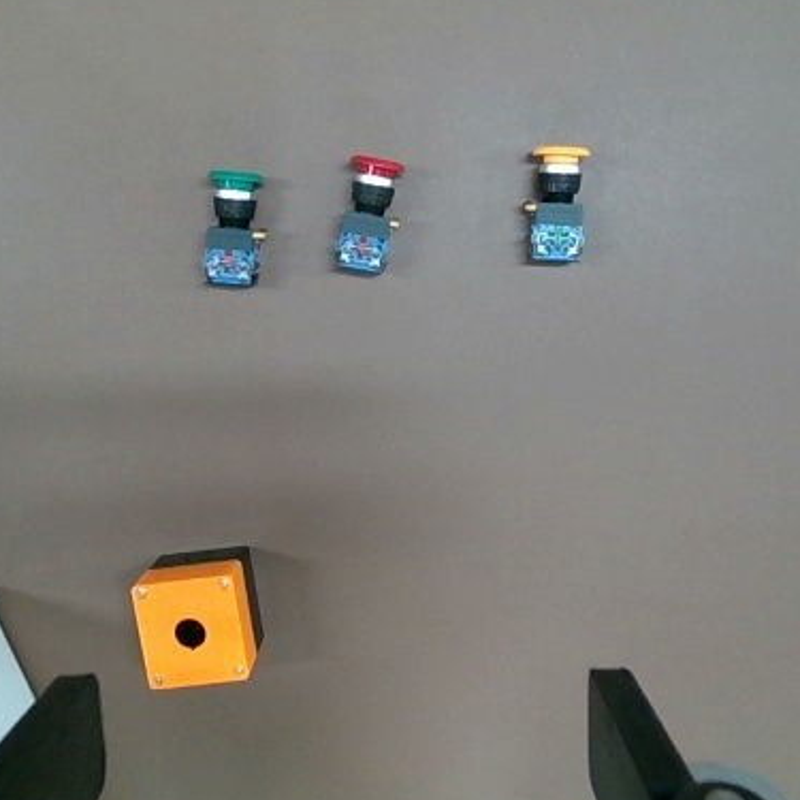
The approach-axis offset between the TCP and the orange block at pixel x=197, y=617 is 396 mm.
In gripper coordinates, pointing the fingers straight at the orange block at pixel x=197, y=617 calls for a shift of 126 mm left and 149 mm down.
